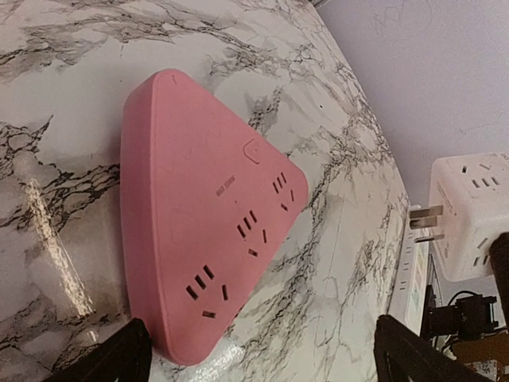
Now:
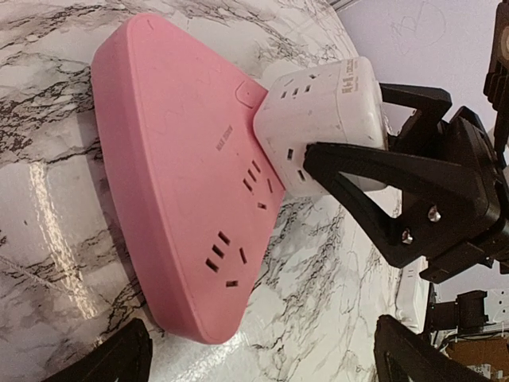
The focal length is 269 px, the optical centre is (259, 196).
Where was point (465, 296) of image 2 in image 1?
[465, 300]
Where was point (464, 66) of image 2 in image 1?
[454, 55]
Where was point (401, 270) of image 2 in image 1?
[393, 281]
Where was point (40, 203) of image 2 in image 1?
out of view
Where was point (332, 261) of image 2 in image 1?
[304, 294]
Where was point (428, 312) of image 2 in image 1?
[425, 318]
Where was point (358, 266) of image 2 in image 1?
[337, 291]
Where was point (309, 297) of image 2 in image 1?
[274, 338]
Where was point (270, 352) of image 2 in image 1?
out of view
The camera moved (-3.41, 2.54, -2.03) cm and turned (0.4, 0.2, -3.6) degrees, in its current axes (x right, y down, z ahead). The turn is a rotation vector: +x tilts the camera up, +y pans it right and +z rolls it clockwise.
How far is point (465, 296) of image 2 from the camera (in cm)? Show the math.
Match in image 1: (465, 300)
Lens distortion: too large to triangulate
Depth by eye ~ 40.1 cm
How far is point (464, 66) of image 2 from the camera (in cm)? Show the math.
Match in image 1: (454, 55)
Lens distortion: too large to triangulate
Depth by eye ~ 45.2 cm
